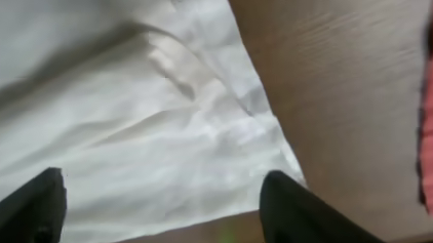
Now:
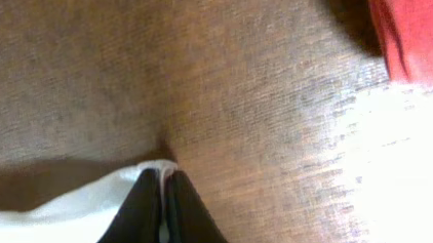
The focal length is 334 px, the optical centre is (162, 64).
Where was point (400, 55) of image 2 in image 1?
moved
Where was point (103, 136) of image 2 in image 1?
out of view
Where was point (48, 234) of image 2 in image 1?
out of view
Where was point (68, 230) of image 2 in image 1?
out of view
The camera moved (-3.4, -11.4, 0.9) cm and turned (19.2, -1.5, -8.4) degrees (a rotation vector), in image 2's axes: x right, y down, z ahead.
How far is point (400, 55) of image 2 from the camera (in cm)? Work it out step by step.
Same point in image 1: it moved, so can't triangulate
Depth ≈ 6.6 cm
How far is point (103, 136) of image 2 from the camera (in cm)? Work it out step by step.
Same point in image 1: out of view, so can't triangulate
Depth ≈ 9.9 cm
